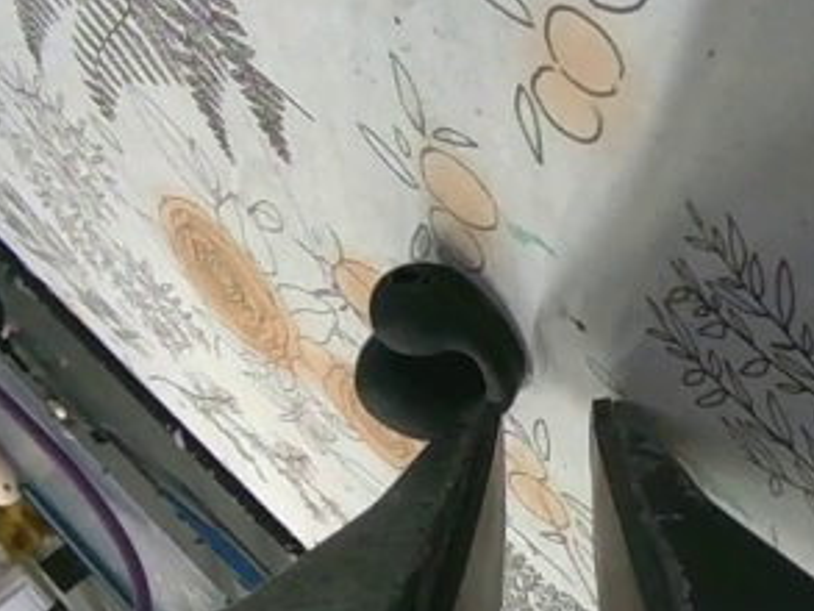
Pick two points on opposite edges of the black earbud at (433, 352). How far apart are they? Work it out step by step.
True size ~ 2.0 cm
Endpoints: (373, 339), (525, 373)
Apparent size = sqrt((525 - 373)**2 + (373 - 339)**2) = 156 px
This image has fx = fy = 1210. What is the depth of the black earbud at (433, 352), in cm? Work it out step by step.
Depth = focal length * true size / apparent size = 1210 * 2.0 / 156 = 15.5 cm
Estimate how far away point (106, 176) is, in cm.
24.0
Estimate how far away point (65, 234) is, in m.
0.296
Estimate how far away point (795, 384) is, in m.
0.120
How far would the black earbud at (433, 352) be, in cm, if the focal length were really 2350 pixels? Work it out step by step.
Depth = focal length * true size / apparent size = 2350 * 2.0 / 156 = 30.1 cm
